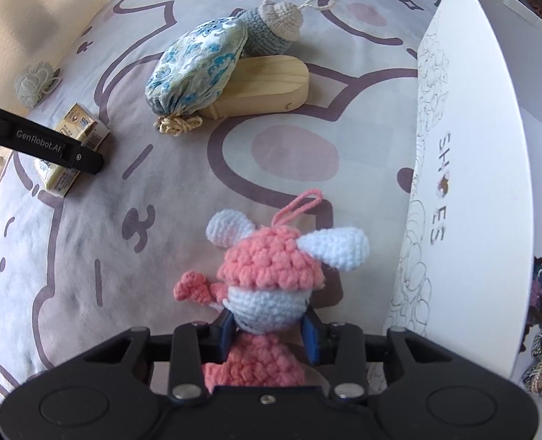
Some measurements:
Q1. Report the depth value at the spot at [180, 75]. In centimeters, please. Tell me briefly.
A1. The spot at [180, 75] lies at roughly 15.8 cm from the camera.

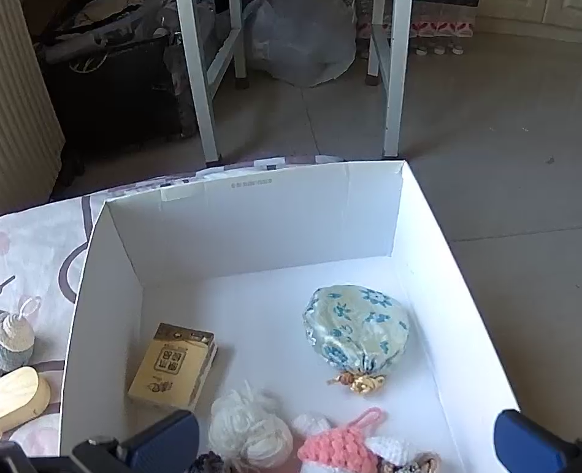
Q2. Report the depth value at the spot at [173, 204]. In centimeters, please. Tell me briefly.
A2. The spot at [173, 204] lies at roughly 38.8 cm from the camera.

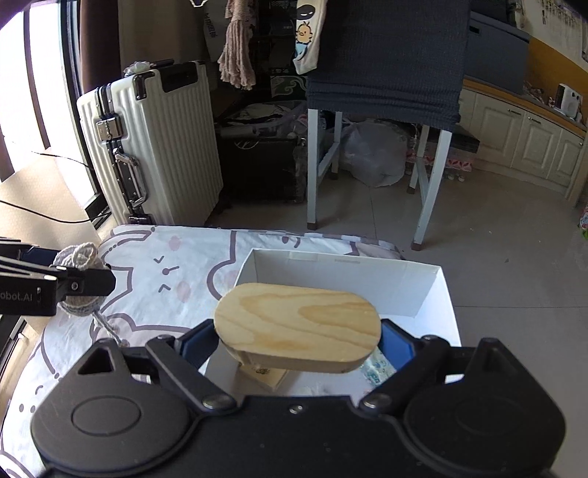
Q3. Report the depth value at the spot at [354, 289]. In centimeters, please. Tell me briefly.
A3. The spot at [354, 289] lies at roughly 39.5 cm from the camera.

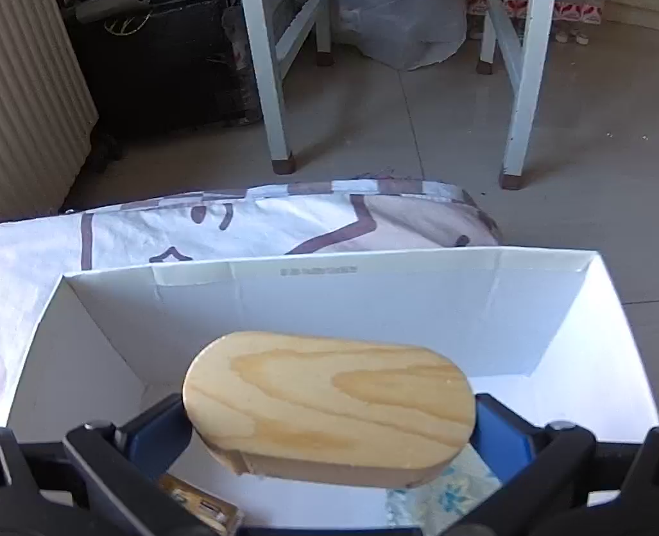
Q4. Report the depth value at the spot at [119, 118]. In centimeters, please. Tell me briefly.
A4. The spot at [119, 118] lies at roughly 75.7 cm from the camera.

